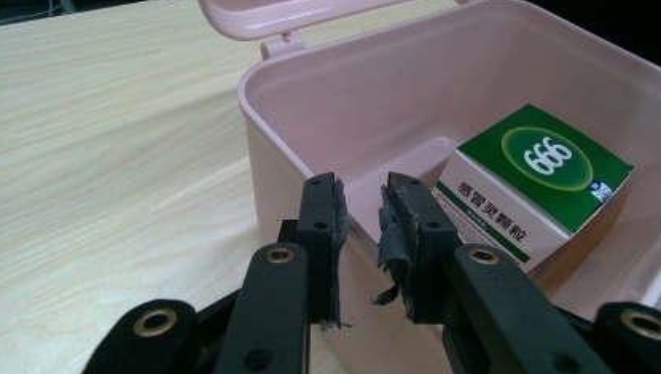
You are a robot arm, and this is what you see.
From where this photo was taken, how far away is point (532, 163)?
20.1cm
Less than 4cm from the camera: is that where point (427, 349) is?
nope
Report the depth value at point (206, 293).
21.3cm
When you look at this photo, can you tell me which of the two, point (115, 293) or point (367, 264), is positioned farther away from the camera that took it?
point (115, 293)
